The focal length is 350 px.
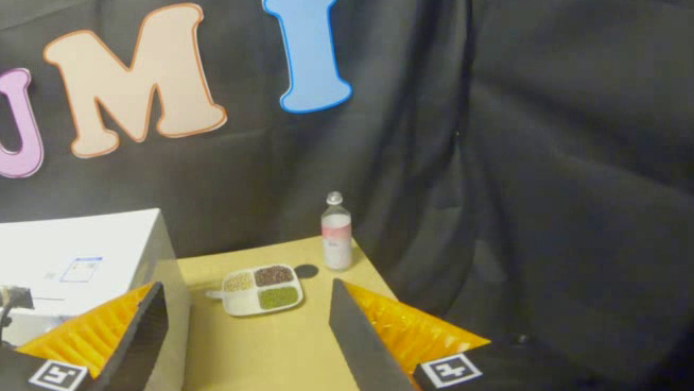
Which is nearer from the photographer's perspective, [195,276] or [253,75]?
[253,75]

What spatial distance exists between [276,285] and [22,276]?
1.524 feet

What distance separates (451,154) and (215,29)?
64.6 cm

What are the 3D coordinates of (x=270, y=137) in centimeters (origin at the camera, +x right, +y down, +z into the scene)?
(-15.9, -13.6, 68.2)

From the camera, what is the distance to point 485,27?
0.643 m

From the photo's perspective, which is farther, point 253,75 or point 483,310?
point 483,310

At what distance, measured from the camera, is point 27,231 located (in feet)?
1.287

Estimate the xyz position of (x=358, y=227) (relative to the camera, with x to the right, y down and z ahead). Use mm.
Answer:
(31, 92, 853)

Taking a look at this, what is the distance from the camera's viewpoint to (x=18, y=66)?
1.368 ft

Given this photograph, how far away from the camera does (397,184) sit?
828mm

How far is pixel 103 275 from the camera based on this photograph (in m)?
0.322

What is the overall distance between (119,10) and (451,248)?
105.2 cm

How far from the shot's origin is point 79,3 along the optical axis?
416mm

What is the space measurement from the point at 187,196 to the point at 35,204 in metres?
0.420

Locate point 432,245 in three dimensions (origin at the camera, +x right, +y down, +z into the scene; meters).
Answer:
(0.248, 0.164, 0.935)

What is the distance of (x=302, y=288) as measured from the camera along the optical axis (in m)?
0.654

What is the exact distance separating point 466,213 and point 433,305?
1.191 ft

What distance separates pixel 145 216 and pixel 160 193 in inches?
8.43

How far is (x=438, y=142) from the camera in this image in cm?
80.5

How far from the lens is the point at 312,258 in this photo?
29.44 inches

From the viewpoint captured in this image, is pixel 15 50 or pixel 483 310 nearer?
pixel 15 50
